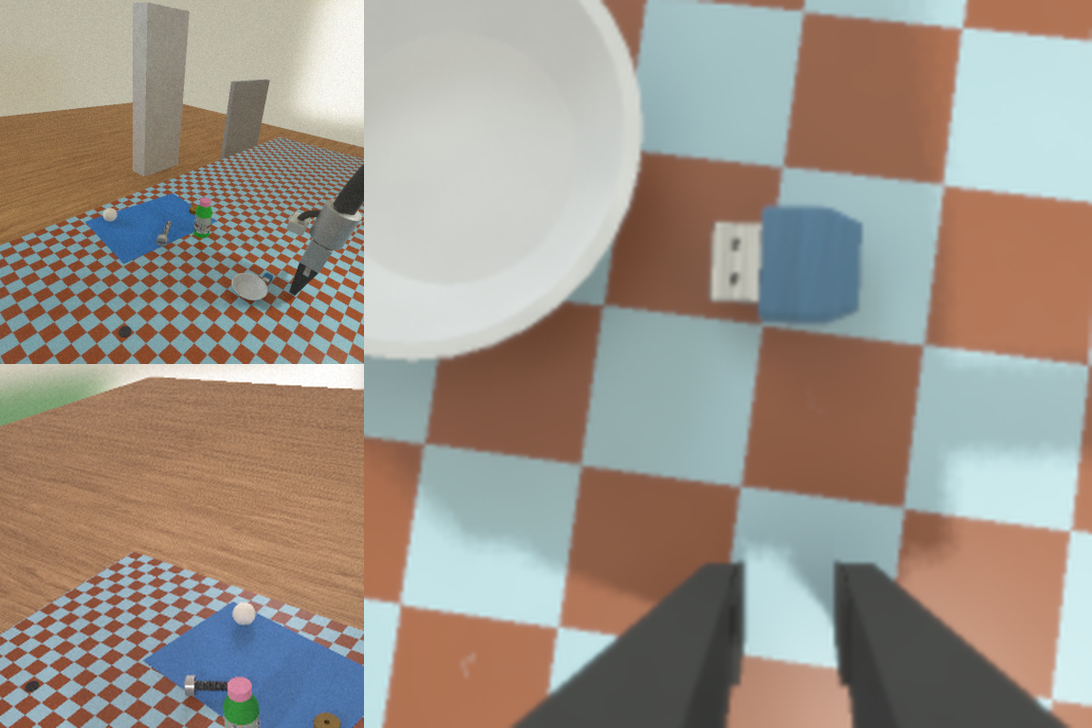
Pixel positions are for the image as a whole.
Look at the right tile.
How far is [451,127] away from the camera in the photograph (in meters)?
0.160

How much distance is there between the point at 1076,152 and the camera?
0.150m

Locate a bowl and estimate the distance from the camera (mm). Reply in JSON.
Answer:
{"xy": [419, 138], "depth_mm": 160}

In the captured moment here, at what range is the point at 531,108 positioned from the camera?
0.519 feet

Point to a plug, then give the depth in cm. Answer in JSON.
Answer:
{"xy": [788, 263], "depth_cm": 14.6}

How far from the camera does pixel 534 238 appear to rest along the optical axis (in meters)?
0.156

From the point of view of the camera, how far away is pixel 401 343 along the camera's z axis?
14.4 cm

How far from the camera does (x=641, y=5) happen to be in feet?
0.530

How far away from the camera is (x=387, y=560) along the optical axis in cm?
15.8
